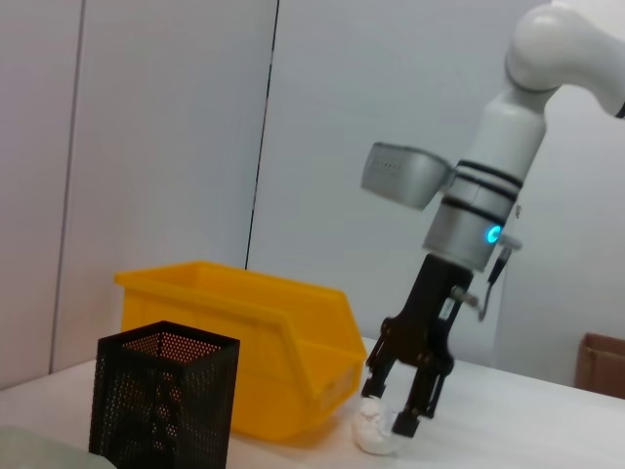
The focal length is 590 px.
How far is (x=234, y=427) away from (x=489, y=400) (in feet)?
1.046

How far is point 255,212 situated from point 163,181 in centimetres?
25.2

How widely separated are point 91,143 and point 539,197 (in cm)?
213.4

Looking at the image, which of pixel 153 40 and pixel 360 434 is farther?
pixel 153 40

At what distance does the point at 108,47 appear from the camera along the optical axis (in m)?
0.608

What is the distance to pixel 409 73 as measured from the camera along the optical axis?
34.00 inches

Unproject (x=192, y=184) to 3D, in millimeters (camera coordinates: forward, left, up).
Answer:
(784, 149, 70)

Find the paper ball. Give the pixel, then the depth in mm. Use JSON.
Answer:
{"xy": [376, 432], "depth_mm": 509}

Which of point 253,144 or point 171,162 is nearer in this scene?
point 171,162

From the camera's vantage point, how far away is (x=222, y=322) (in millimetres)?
515

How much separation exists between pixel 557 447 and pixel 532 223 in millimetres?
1968

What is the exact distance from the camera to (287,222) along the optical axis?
941mm

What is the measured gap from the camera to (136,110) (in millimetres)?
661

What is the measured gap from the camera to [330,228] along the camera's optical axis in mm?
919

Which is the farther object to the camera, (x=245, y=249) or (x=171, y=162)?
(x=245, y=249)

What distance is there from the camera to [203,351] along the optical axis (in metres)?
0.446

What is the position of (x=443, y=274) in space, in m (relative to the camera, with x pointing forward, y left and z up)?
(0.488, -0.113, -0.030)

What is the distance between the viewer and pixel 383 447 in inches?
20.18
